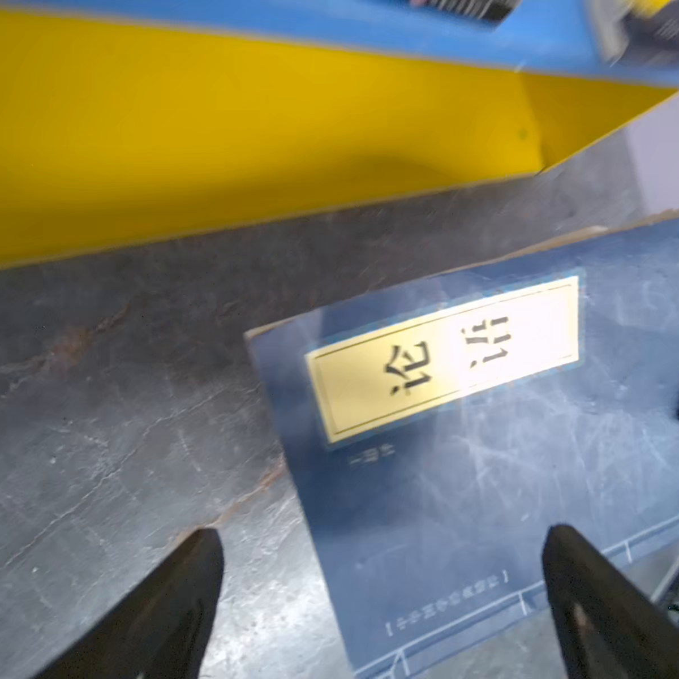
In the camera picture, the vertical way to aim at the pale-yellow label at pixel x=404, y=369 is up.
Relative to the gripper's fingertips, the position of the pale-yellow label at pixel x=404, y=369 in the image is higher.
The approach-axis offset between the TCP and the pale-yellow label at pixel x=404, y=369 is 0.034 m.
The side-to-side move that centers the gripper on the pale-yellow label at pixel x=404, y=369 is 0.009 m right.
